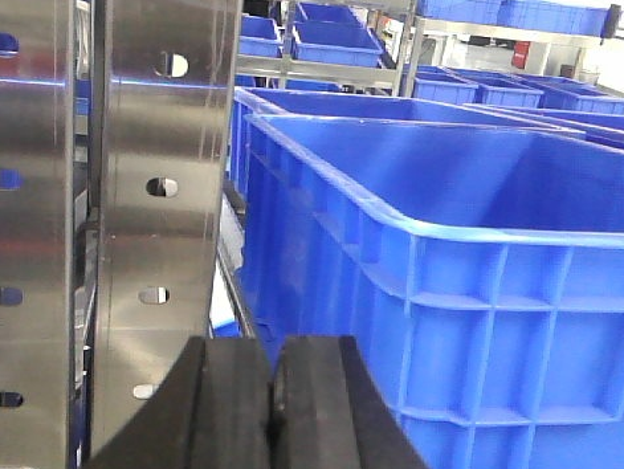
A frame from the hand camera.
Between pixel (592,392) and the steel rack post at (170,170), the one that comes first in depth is the steel rack post at (170,170).
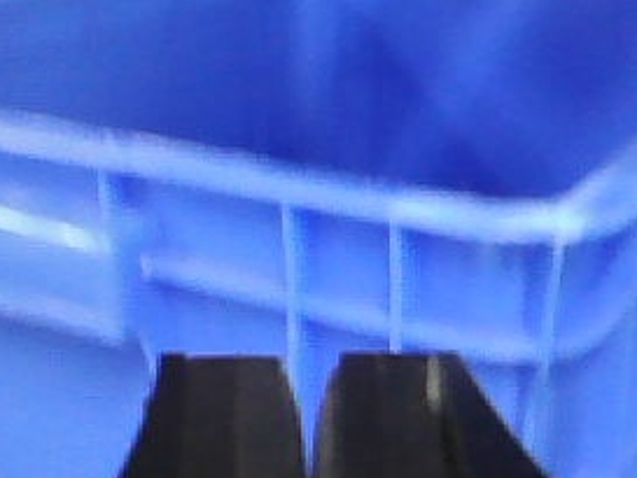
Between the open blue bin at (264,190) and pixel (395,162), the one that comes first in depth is the open blue bin at (264,190).
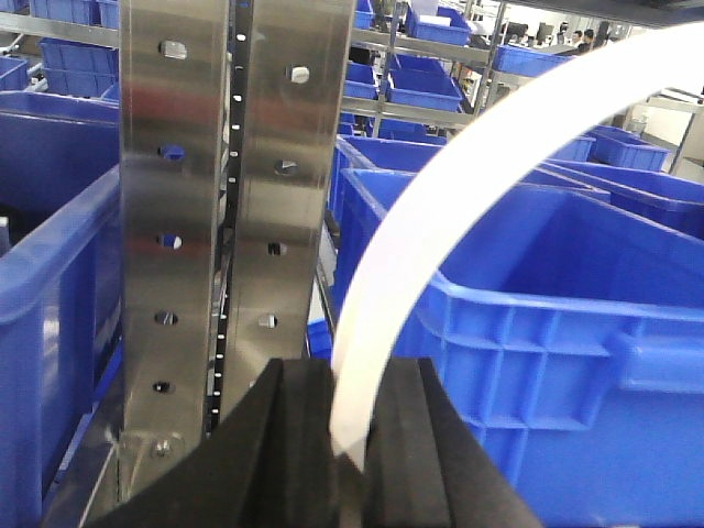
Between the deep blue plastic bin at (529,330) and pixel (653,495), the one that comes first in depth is the deep blue plastic bin at (529,330).
